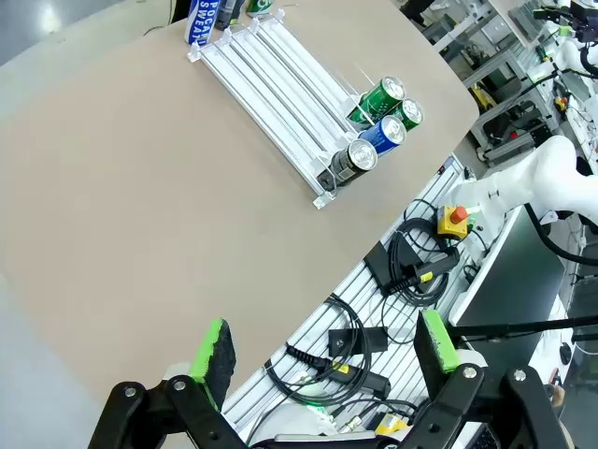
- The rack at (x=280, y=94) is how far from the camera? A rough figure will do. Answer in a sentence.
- In camera coordinates, the rack at (x=280, y=94) has a depth of 61 centimeters.
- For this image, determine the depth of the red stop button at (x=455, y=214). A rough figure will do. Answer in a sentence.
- From the lens, the red stop button at (x=455, y=214) is about 81 centimeters away.
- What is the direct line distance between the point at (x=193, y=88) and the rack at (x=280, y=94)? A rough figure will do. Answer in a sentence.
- Going straight from the point at (x=193, y=88) to the rack at (x=280, y=94) covers 16 centimeters.
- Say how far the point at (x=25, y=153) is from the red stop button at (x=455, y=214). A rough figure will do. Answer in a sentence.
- The distance of the point at (x=25, y=153) from the red stop button at (x=455, y=214) is about 94 centimeters.
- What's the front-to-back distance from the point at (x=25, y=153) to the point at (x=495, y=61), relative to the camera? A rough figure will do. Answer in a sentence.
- Seen from the camera, the point at (x=495, y=61) lies further off than the point at (x=25, y=153) by about 128 centimeters.
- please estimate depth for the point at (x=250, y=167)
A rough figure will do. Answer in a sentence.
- The estimated depth of the point at (x=250, y=167) from the camera is 56 centimeters.
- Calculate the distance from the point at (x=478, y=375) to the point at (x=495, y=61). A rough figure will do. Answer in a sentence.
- The actual distance between the point at (x=478, y=375) and the point at (x=495, y=61) is close to 228 centimeters.
